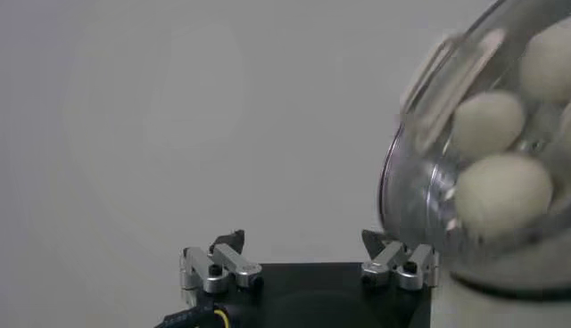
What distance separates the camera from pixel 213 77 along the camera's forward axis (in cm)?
55.8

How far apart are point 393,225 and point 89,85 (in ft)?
1.98

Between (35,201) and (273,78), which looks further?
(35,201)

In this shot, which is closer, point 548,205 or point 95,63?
point 548,205

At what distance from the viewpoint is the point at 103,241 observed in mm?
622

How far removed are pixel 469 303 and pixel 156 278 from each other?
59.8cm

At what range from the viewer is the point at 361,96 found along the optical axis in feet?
1.84

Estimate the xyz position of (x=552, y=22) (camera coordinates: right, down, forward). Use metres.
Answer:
(0.270, -0.147, 0.297)

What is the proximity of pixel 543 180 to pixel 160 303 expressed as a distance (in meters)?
0.71

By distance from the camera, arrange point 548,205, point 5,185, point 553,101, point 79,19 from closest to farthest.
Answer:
point 548,205 < point 553,101 < point 79,19 < point 5,185

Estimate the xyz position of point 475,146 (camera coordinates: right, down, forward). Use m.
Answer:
(0.203, -0.022, 0.315)

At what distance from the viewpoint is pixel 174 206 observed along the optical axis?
606 mm

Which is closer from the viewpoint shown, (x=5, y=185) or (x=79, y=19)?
(x=79, y=19)

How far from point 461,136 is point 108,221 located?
658 mm

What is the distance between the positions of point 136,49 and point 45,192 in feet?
1.17

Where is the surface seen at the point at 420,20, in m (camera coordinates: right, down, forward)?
(0.243, -0.269, 0.533)

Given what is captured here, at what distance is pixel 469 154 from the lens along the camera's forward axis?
1.064 ft

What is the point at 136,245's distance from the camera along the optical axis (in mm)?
623

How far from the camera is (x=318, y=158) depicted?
58.7cm

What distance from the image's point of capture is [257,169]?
23.26 inches

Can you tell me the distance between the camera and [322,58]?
54.8 cm

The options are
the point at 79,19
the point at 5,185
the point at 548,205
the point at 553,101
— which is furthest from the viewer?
the point at 5,185

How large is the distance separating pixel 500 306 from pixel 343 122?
0.39 metres
